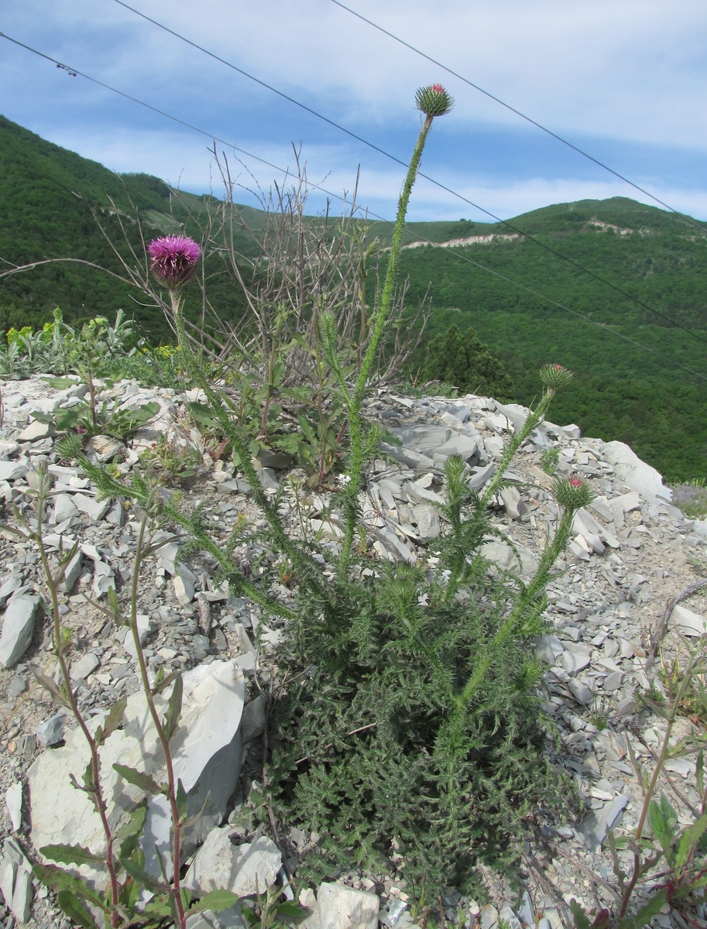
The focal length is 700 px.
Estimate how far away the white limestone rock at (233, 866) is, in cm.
62.5
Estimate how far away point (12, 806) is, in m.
0.631
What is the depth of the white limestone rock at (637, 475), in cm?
164.9
